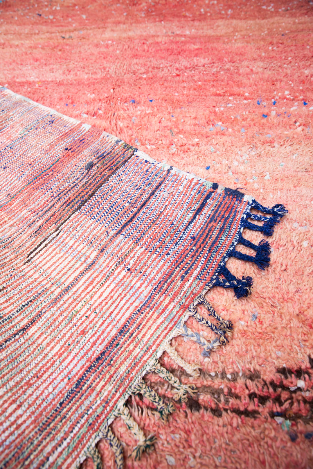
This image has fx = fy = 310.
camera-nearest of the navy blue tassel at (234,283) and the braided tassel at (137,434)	braided tassel
